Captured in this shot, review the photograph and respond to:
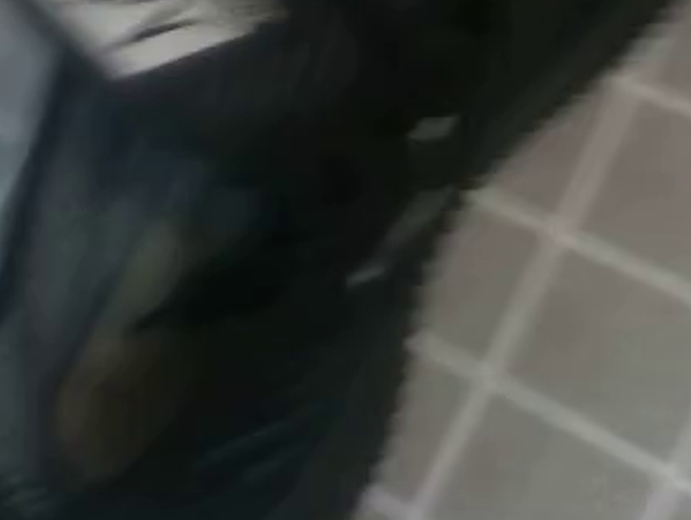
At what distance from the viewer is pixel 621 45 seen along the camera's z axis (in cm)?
33.8

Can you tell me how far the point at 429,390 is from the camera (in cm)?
33.8

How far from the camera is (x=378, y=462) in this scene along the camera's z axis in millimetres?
340

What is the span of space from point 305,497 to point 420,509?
29 mm

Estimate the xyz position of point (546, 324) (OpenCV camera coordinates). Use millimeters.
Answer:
(48, 15, 331)

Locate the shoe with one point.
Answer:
[315, 158]

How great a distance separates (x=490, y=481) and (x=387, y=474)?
0.084 feet

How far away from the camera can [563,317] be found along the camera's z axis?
330 millimetres

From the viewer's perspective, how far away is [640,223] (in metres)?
0.328

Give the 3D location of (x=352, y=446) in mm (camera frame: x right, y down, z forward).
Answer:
(2, 45, 339)

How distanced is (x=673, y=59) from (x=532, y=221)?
0.050m

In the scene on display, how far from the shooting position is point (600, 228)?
1.087 ft

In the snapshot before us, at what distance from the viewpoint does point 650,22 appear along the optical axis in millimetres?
338

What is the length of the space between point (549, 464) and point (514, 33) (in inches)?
3.96

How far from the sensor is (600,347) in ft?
1.069
